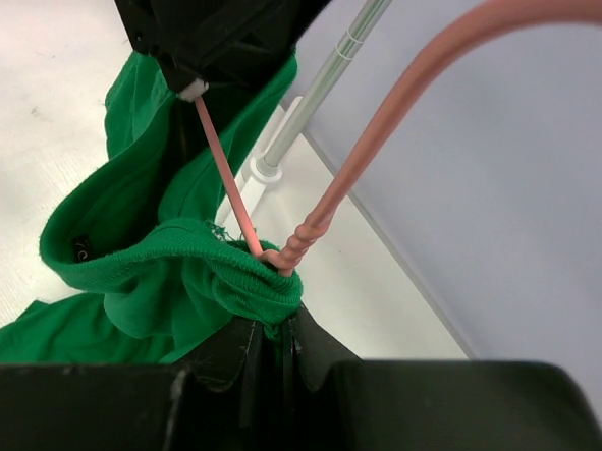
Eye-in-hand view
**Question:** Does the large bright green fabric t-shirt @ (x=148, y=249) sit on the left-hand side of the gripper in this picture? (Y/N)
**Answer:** Y

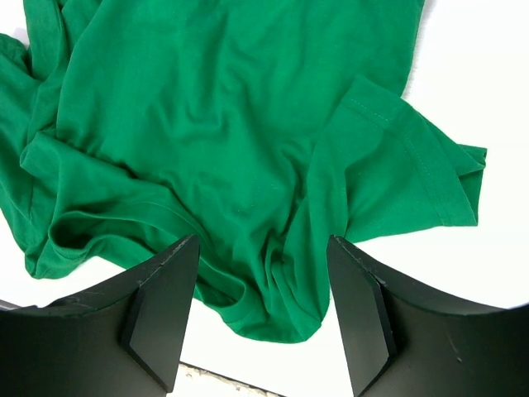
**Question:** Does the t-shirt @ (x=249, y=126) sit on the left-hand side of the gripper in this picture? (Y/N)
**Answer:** Y

